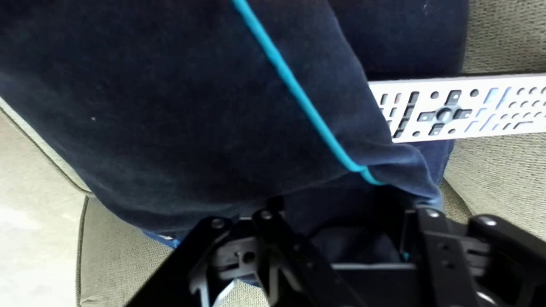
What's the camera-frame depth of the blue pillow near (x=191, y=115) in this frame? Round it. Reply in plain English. That's 5 in.
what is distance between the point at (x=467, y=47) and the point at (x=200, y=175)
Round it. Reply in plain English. Straight line: 9 in.
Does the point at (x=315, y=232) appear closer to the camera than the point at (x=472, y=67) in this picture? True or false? true
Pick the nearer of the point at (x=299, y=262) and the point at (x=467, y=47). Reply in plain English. The point at (x=299, y=262) is nearer.
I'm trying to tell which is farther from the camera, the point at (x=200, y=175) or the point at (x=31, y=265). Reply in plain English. The point at (x=31, y=265) is farther.
